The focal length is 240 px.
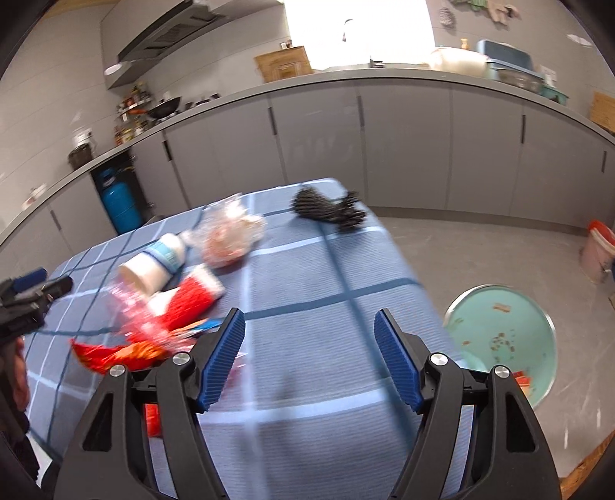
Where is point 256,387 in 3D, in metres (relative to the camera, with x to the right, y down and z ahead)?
(-0.041, 0.107, 0.163)

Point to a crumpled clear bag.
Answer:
(231, 233)

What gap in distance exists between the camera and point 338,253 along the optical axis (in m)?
0.280

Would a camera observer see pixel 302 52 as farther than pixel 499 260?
Yes

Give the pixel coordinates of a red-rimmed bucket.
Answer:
(598, 250)

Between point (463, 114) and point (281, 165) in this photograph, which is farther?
point (281, 165)

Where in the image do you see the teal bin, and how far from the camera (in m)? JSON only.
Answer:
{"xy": [504, 339], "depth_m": 0.315}

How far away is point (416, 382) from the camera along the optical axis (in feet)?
0.214

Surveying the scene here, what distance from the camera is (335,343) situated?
0.187 metres

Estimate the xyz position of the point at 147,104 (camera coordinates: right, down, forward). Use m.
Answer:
(-1.559, -1.439, 1.567)

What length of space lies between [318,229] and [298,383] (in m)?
0.213

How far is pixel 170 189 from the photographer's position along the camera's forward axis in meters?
1.488

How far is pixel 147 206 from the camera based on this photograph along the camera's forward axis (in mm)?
1676

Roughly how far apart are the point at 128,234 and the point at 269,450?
0.562 metres

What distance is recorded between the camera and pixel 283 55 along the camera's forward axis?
1.101 meters

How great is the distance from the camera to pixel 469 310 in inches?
12.51

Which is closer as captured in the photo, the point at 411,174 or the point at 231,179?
the point at 411,174

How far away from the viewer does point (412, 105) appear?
808 mm

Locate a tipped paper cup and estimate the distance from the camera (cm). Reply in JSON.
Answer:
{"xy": [154, 265], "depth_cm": 24.9}

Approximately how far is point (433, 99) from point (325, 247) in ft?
3.113

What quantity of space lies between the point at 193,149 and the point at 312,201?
4.196 ft
